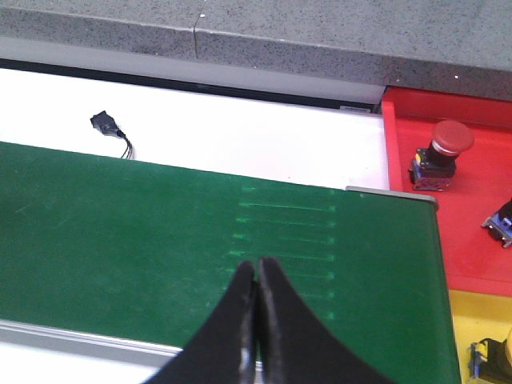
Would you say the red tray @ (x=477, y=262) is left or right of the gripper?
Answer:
right
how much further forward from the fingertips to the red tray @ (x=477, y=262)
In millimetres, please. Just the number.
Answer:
217
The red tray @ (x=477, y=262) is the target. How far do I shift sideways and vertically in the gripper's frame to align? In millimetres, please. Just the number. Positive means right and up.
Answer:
205, -127
